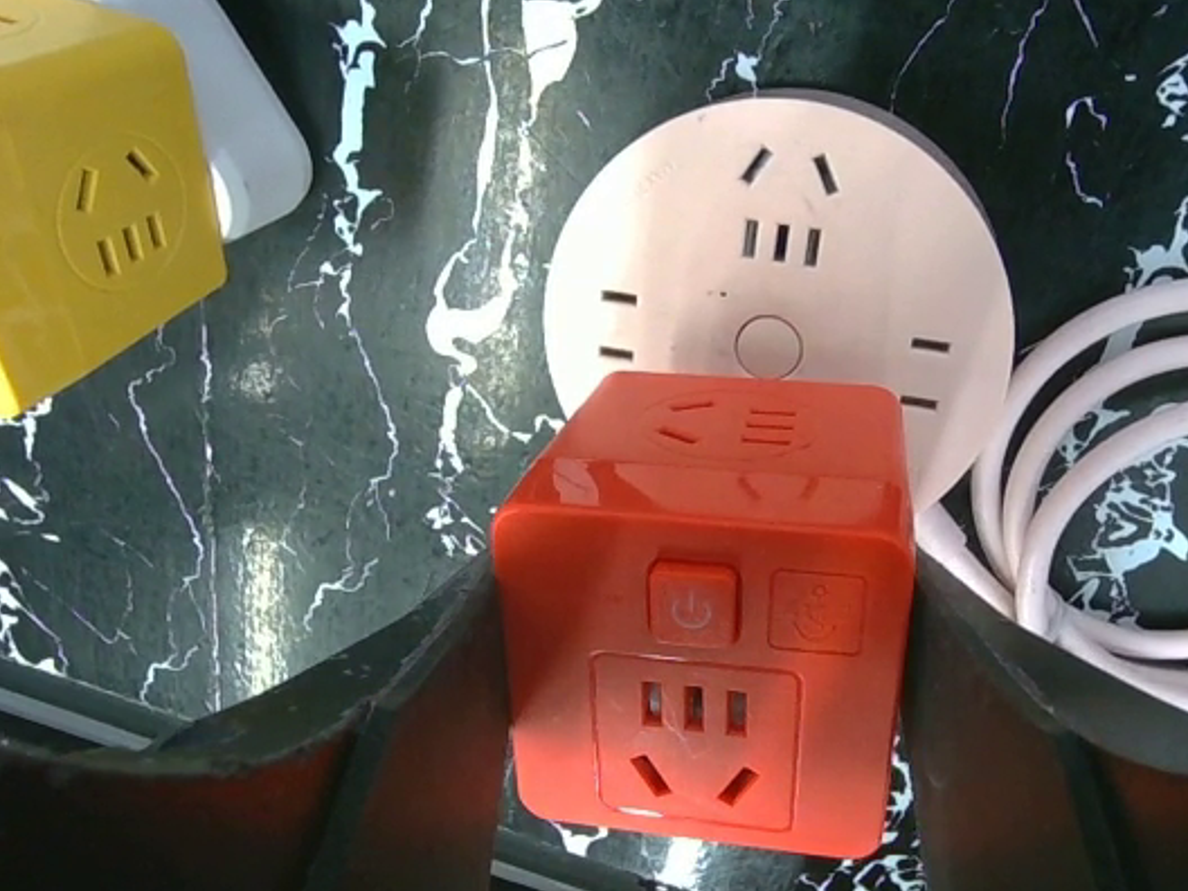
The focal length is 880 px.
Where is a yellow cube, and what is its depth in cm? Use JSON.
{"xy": [104, 205], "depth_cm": 16.6}
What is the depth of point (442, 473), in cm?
25.1
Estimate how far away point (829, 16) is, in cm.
18.5
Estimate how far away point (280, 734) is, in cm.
7.3
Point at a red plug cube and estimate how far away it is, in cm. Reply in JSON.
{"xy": [703, 552], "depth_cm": 11.7}
